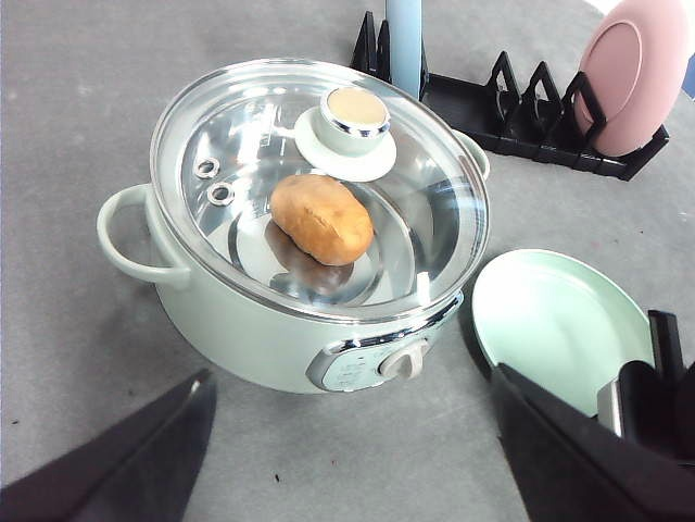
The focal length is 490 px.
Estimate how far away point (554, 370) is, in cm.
48.2
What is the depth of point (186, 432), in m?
0.104
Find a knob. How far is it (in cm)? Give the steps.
Location: (404, 363)
Edges: (383, 374), (424, 354)
Size in pixels = √((424 − 383)² + (374 − 354)²) = 46 px
True size ≈ 3.2 cm
Depth = focal length × true size / size in pixels = 490 × 3.2 / 46 = 34.1 cm
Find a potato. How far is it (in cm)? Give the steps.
Location: (315, 209)
Edges: (284, 179), (359, 255)
Size in pixels = √((359 − 284)² + (255 − 179)²) = 107 px
True size ≈ 8.9 cm
Depth = focal length × true size / size in pixels = 490 × 8.9 / 107 = 40.8 cm
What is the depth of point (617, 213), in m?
0.654
